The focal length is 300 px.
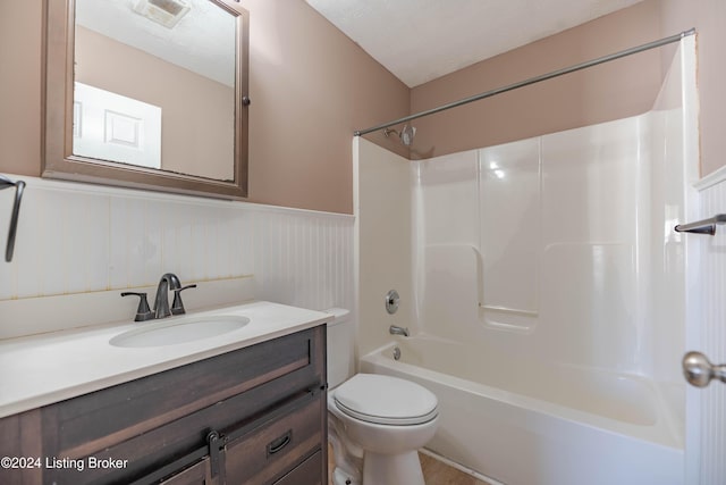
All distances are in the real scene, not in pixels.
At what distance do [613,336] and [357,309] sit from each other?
1513mm

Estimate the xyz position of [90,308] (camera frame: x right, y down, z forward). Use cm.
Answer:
(-85, 20, 92)

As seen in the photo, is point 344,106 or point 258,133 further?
point 344,106

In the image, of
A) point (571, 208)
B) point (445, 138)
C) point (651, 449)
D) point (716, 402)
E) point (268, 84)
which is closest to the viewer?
point (716, 402)

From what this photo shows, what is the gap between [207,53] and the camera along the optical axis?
3.96 feet

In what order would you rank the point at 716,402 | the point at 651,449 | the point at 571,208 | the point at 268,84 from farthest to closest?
the point at 571,208
the point at 268,84
the point at 651,449
the point at 716,402

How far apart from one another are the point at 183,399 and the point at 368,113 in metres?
1.98

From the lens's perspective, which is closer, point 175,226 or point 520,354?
point 175,226

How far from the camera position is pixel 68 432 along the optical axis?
20.7 inches

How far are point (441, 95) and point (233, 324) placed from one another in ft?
7.57

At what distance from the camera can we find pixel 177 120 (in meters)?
1.12

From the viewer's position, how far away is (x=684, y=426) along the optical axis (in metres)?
1.12

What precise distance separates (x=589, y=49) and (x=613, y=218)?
1071mm

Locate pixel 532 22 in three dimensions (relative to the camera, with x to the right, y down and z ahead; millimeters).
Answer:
(1049, -1361, 1832)

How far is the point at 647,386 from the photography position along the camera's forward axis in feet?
5.16

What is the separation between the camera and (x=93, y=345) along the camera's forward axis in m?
0.74

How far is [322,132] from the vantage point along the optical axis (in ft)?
5.75

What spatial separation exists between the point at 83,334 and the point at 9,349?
14 cm

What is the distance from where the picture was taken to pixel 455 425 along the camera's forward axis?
154 cm

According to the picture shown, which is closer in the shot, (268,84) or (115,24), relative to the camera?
(115,24)

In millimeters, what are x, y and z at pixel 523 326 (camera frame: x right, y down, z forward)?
(1091, 571, 2014)

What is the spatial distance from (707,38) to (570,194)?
0.95 metres

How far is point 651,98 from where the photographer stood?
1675 mm
